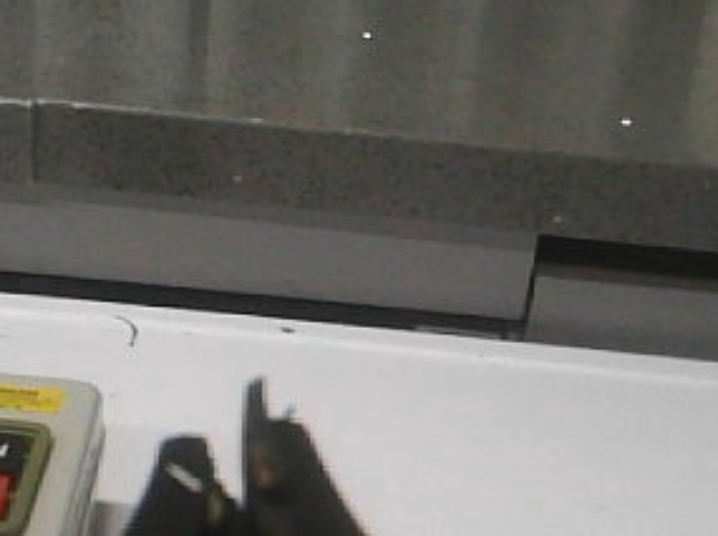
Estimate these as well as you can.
Which lies at the greater depth: point 454,476 or point 102,217? Reply in plain English. Answer: Point 102,217 is the more distant one.
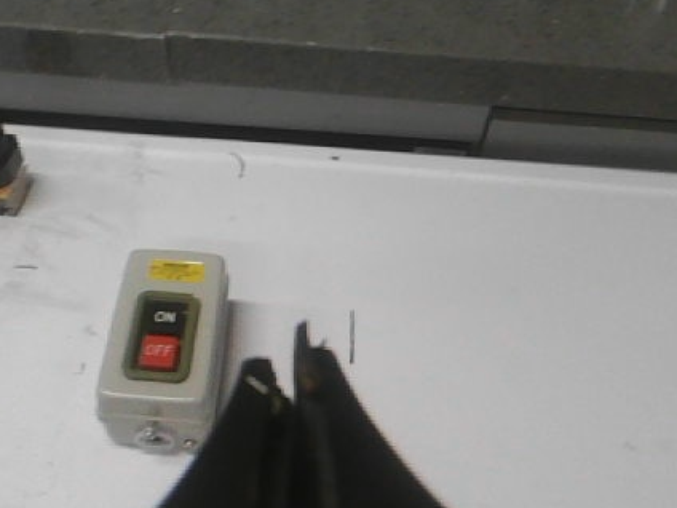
Which lies at the greater depth: point 514,136 or point 299,296? Reply in plain English. Answer: Point 514,136 is the more distant one.
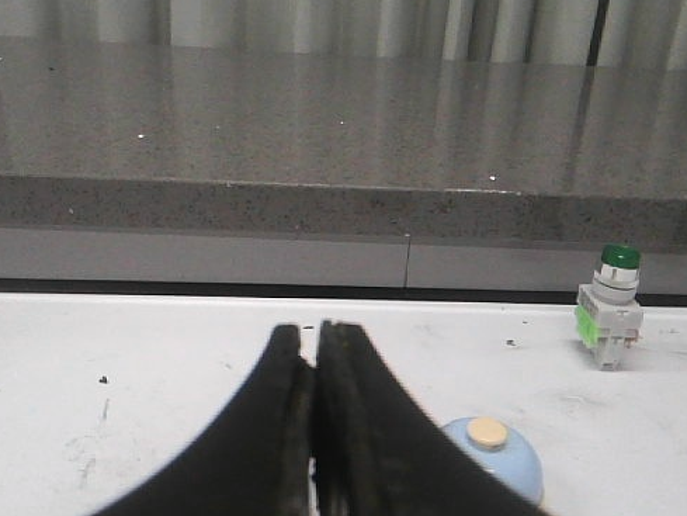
Which lies at the greater depth: point 297,411 or point 565,0? Reply in plain English. Answer: Point 565,0 is the more distant one.
